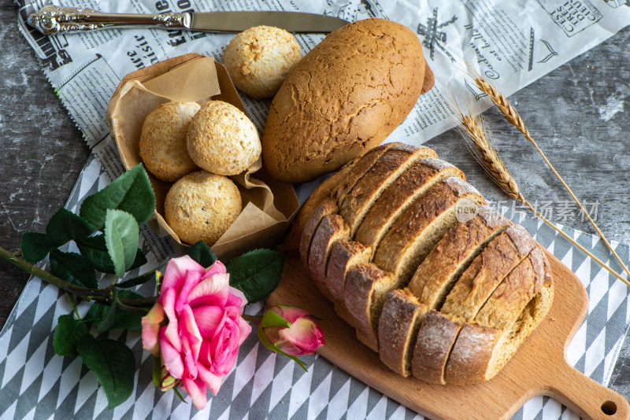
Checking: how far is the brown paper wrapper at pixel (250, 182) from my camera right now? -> 58.7 centimetres from the camera.
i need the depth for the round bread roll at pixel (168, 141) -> It's 56.6 centimetres away.
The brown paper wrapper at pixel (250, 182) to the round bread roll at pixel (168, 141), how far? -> 7.4 centimetres or so.
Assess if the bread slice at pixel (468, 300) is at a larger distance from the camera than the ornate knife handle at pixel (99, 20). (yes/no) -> No
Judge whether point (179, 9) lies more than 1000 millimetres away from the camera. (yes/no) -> No
